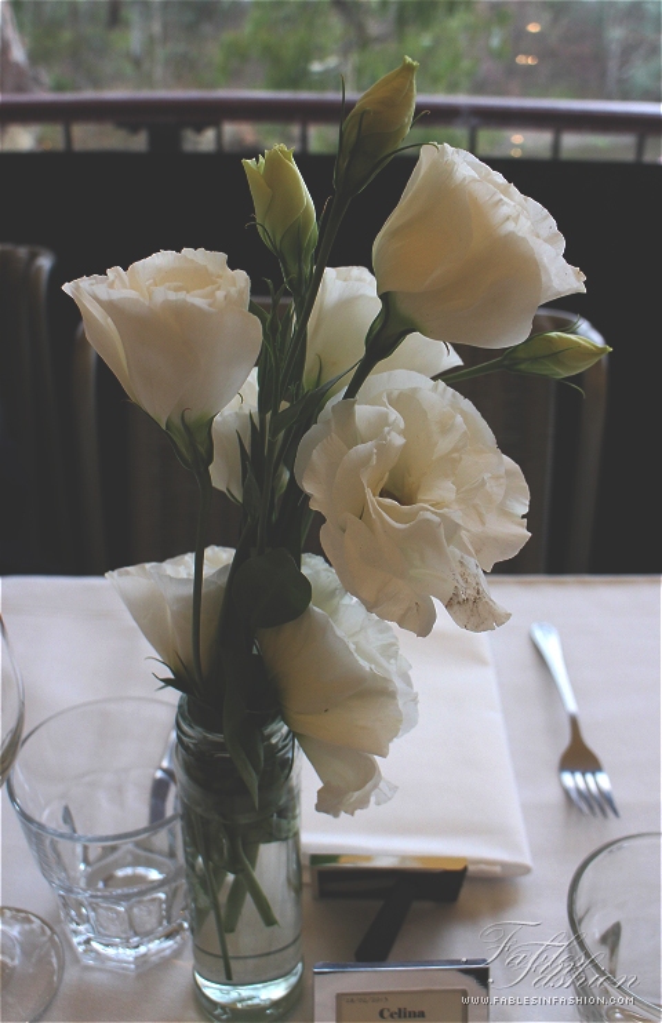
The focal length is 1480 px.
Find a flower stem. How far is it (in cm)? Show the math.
Location: (199, 571)
Opposite edges: (202, 692), (204, 469)
Span in pixels = √((204 − 202)² + (692 − 469)²) = 223 px
Actual span ≈ 7.7 cm
Depth = focal length × actual span ÷ span in pixels = 1480 × 7.7 ÷ 223 = 51.1 cm
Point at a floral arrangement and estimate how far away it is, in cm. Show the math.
Location: (334, 437)
Opposite edges: (217, 920), (410, 65)
Span in pixels = √((410 − 217)² + (920 − 65)²) = 877 px
Actual span ≈ 29.4 cm
Depth = focal length × actual span ÷ span in pixels = 1480 × 29.4 ÷ 877 = 49.6 cm
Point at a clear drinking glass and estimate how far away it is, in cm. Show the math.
Location: (106, 827)
Opposite edges: (84, 703), (131, 968)
Span in pixels = √((131 − 84)² + (968 − 703)²) = 269 px
Actual span ≈ 12.3 cm
Depth = focal length × actual span ÷ span in pixels = 1480 × 12.3 ÷ 269 = 67.7 cm
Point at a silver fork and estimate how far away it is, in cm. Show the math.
Location: (577, 750)
Opposite edges: (542, 622), (596, 814)
Span in pixels = √((596 − 542)² + (814 − 622)²) = 199 px
Actual span ≈ 9.9 cm
Depth = focal length × actual span ÷ span in pixels = 1480 × 9.9 ÷ 199 = 73.6 cm
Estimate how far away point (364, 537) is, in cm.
46.3
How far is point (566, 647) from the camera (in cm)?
84.7
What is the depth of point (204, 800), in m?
0.563
